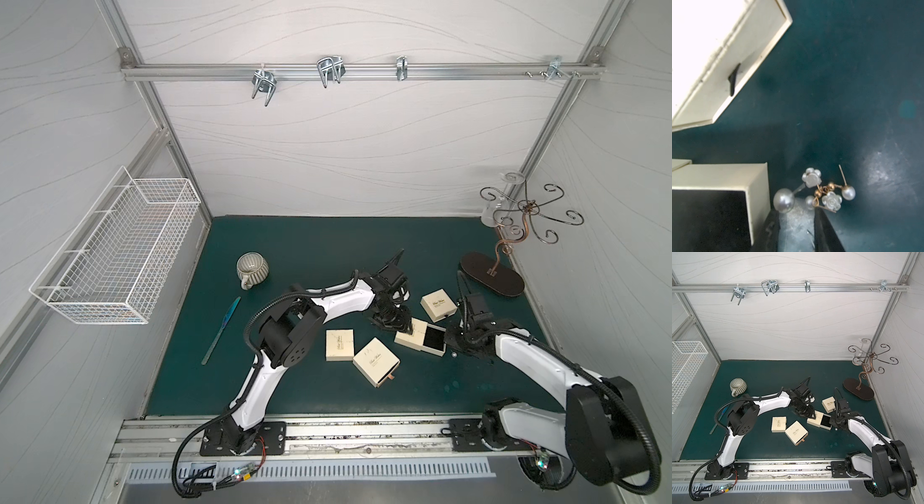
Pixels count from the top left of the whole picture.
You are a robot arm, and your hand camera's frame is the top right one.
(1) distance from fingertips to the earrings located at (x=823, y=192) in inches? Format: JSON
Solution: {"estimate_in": 1.0}
